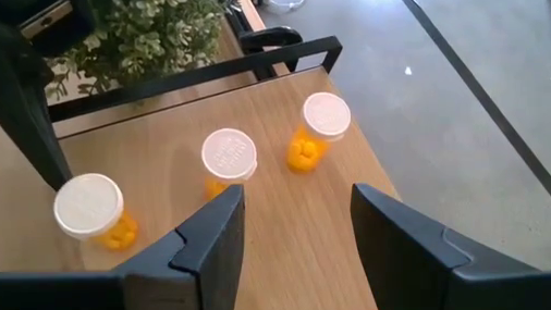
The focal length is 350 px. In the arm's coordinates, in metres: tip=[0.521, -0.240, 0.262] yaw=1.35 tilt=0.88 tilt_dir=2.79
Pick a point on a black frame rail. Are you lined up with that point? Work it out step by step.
Black frame rail: at (119, 97)
Spot straight below the gripper: (259, 262)
Offset right in the image: about -0.087 m
Offset up in the image: about 0.082 m
Image right, in the arm's axes = (cos(yaw), sin(yaw)) = (cos(1.35), sin(1.35)) = (0.219, 0.976)
Image up, in the arm's axes = (-sin(yaw), cos(yaw)) = (-0.976, 0.219)
Move = offset right * image right + offset up * image up = -0.087 * (0.219, 0.976) + 0.082 * (-0.976, 0.219) = (-0.099, -0.067) m
New position = tip + move = (0.521, -0.240) + (-0.099, -0.067) = (0.422, -0.307) m
Length of the move = sqrt((-0.099)^2 + (-0.067)^2) = 0.120 m
Lined up (within 0.02 m)? 0.120 >= 0.02, so no
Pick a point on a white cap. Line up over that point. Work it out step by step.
White cap: at (87, 207)
Spot straight below the gripper: (259, 262)
Offset right in the image: about -0.080 m
Offset up in the image: about 0.009 m
Image right, in the arm's axes = (cos(yaw), sin(yaw)) = (cos(1.35), sin(1.35)) = (0.219, 0.976)
Image up, in the arm's axes = (-sin(yaw), cos(yaw)) = (-0.976, 0.219)
Move = offset right * image right + offset up * image up = -0.080 * (0.219, 0.976) + 0.009 * (-0.976, 0.219) = (-0.026, -0.076) m
New position = tip + move = (0.521, -0.240) + (-0.026, -0.076) = (0.495, -0.316) m
Length of the move = sqrt((-0.026)^2 + (-0.076)^2) = 0.080 m
Lined up already (within 0.02 m)? 0.080 >= 0.02, so no
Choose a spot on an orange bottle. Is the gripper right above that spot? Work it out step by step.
Orange bottle: at (325, 125)
Spot straight below the gripper: (259, 262)
Offset right in the image: about 0.026 m
Offset up in the image: about 0.058 m
Image right, in the arm's axes = (cos(yaw), sin(yaw)) = (cos(1.35), sin(1.35)) = (0.219, 0.976)
Image up, in the arm's axes = (-sin(yaw), cos(yaw)) = (-0.976, 0.219)
Move = offset right * image right + offset up * image up = 0.026 * (0.219, 0.976) + 0.058 * (-0.976, 0.219) = (-0.051, 0.038) m
New position = tip + move = (0.521, -0.240) + (-0.051, 0.038) = (0.470, -0.202) m
Length of the move = sqrt((-0.051)^2 + 0.038^2) = 0.064 m
Lined up (within 0.02 m)? 0.064 >= 0.02, so no
